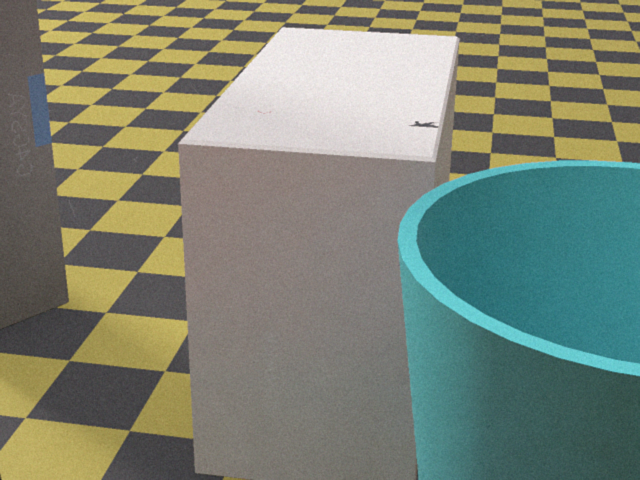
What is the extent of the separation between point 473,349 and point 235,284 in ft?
0.326

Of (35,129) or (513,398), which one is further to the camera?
(35,129)

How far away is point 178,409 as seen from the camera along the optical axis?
283 millimetres

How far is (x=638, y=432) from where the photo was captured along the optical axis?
13.1cm

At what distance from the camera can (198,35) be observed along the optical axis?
679mm

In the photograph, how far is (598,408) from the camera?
0.430 feet

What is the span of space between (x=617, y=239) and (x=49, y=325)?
0.196 meters

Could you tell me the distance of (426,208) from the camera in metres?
0.174

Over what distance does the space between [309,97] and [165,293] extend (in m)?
0.123

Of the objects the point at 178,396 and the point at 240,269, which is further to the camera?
the point at 178,396

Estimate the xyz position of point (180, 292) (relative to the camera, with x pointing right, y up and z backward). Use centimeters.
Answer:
(-4.8, -1.8, -34.6)

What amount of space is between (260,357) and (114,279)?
131 millimetres

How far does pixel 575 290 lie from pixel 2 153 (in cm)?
18.2

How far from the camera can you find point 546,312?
0.202 metres

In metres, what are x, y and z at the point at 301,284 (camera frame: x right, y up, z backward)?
(-0.004, -0.010, -0.228)

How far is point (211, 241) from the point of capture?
22.7 cm

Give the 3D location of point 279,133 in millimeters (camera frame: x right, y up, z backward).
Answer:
(-9, 24, -223)

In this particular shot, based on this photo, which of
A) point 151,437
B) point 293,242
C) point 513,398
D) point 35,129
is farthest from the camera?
point 35,129

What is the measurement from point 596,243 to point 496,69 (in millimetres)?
429

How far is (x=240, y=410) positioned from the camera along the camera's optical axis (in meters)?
0.245

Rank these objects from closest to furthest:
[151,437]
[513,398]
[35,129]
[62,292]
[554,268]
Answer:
1. [513,398]
2. [554,268]
3. [151,437]
4. [35,129]
5. [62,292]

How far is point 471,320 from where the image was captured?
0.138m
